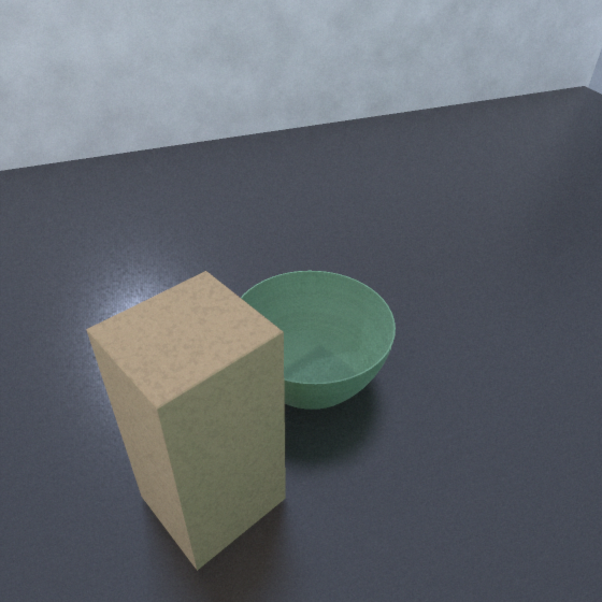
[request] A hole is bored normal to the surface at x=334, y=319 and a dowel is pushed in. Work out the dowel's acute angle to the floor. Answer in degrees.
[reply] 29
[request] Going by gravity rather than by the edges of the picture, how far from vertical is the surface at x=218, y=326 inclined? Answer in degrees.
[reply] 90
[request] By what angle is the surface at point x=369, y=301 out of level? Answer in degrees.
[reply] 79
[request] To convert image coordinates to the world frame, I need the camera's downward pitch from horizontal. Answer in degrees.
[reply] 41
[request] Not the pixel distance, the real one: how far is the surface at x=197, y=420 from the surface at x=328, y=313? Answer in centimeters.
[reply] 29
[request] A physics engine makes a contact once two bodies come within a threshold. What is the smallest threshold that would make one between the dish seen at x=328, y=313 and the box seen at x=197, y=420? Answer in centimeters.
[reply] 4
